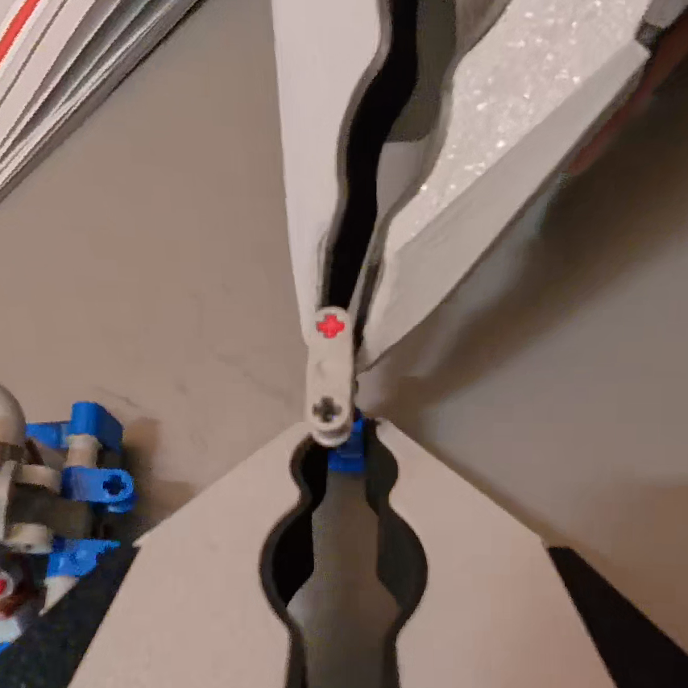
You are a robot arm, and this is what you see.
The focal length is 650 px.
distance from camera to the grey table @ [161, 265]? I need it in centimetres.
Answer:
Its depth is about 18.4 centimetres.
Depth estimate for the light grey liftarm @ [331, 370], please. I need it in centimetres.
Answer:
11.5 centimetres from the camera.
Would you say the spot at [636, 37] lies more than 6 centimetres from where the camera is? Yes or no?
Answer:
yes
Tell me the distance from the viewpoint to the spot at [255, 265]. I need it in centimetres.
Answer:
It's roughly 18.2 centimetres from the lens.
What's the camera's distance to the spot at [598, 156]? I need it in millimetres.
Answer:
The camera is 188 millimetres from the spot at [598, 156].
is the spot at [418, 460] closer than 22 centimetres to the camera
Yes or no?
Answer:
yes
